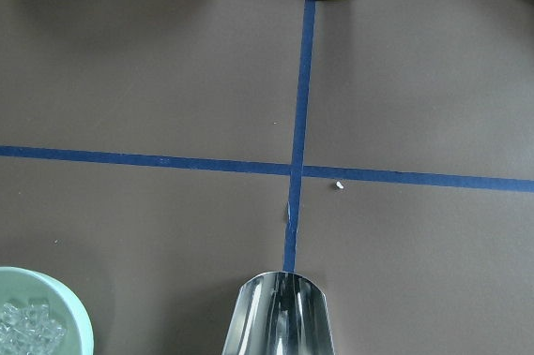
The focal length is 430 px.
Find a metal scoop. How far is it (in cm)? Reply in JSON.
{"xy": [276, 353], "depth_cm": 34.9}
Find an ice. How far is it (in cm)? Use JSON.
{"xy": [17, 339], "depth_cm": 38.3}
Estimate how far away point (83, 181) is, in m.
0.402
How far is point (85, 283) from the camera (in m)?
0.394
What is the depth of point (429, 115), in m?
0.379
